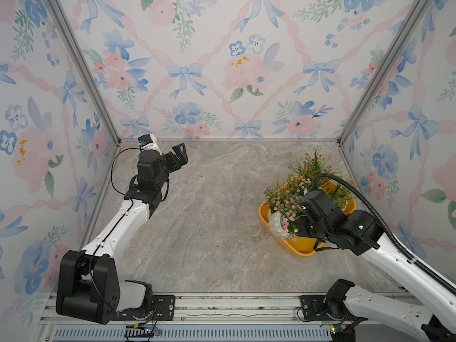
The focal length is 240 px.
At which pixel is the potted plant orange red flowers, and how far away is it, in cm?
(342, 196), 87.4 cm
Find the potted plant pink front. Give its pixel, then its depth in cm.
(281, 217), 72.8 cm
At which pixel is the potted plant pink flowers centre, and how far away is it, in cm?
(289, 191), 83.9 cm
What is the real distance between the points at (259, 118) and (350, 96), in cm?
41.1
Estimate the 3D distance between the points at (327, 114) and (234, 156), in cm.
49.7
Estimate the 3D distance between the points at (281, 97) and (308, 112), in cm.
16.5
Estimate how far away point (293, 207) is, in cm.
65.8
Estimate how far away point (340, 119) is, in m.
1.180
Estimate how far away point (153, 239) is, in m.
0.902
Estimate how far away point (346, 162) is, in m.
1.194
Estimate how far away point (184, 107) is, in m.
1.112
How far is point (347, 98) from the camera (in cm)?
107.3
